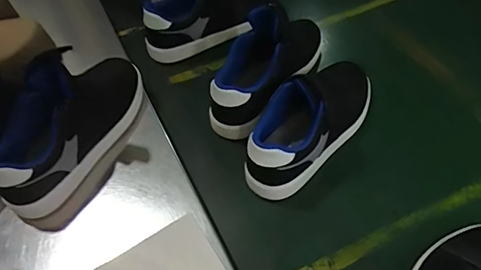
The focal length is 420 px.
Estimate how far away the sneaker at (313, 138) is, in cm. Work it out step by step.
Opposite edges: (360, 67), (246, 183)
Real size across the line of sight ≈ 19.8 cm
Size in pixels = sqrt((360 - 246)^2 + (183 - 67)^2) = 163 px
Distance from the camera = focal length * real size / size in pixels = 420 * 19.8 / 163 = 51.0 cm
